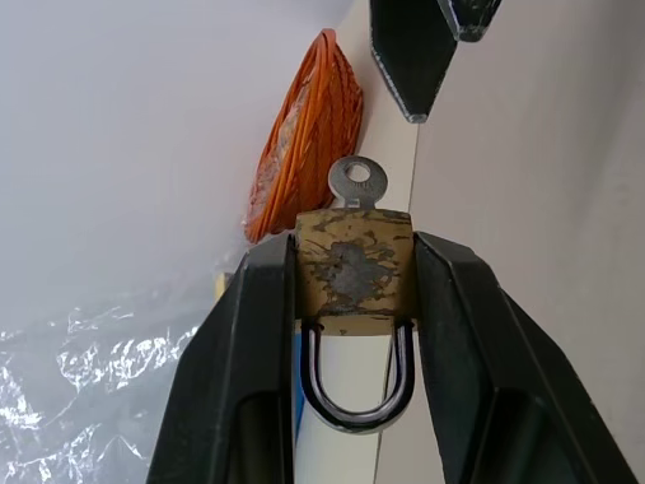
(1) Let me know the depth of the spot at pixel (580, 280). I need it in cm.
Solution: Approx. 19.2 cm
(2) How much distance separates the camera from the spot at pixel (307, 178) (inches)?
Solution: Approx. 20.1 in
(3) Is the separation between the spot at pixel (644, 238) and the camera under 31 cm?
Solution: Yep
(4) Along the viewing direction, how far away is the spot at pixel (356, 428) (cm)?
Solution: Approx. 9.3 cm
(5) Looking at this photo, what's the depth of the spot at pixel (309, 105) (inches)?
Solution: Approx. 19.2 in
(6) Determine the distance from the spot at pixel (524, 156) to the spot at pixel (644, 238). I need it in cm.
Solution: Approx. 8.8 cm
